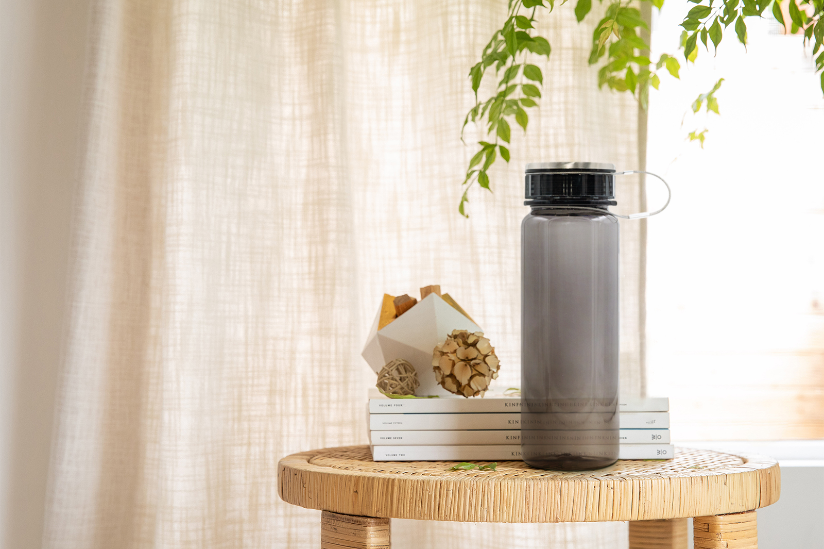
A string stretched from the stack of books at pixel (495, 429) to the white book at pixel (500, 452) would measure 20 mm.
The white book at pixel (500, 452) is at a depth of 895 mm.
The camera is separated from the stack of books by 900 mm.
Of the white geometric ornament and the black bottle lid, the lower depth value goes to the black bottle lid.
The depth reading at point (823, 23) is 914 mm.
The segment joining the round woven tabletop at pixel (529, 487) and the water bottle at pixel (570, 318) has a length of 144 mm.
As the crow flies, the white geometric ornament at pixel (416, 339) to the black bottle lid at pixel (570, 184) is 234 mm.
